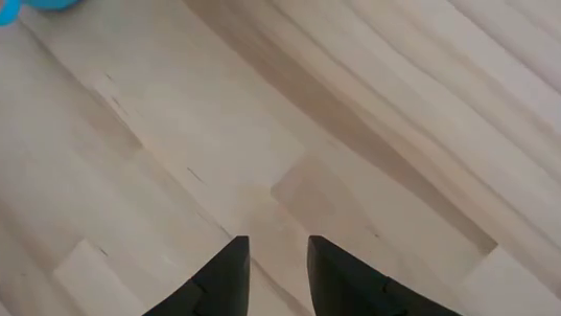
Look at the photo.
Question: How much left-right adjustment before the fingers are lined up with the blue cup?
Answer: 24.2 cm left

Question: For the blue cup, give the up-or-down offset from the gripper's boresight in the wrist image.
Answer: 9.4 cm up

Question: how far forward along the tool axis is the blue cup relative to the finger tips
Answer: about 25.4 cm

